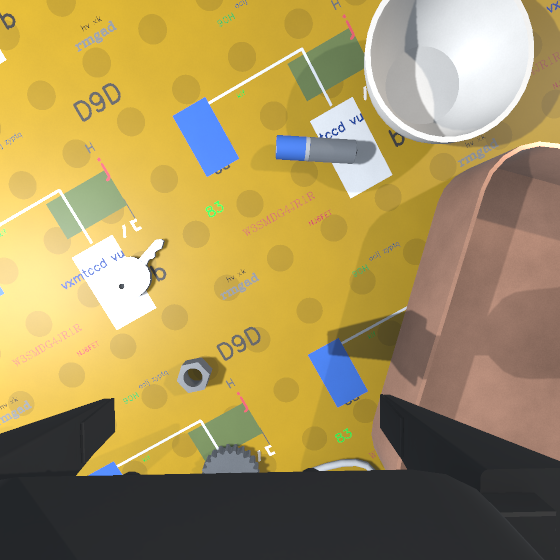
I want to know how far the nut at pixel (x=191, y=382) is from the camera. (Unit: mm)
The nut at pixel (x=191, y=382) sits about 209 mm away.
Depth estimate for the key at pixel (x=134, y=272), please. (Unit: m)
Roughly 0.203 m.
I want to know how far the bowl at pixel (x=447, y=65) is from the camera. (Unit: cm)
Roughly 19.4 cm from the viewpoint.
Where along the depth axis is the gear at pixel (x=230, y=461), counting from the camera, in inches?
I'd estimate 8.3 in.
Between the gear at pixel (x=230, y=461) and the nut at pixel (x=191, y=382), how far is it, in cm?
Approximately 6.1 cm.
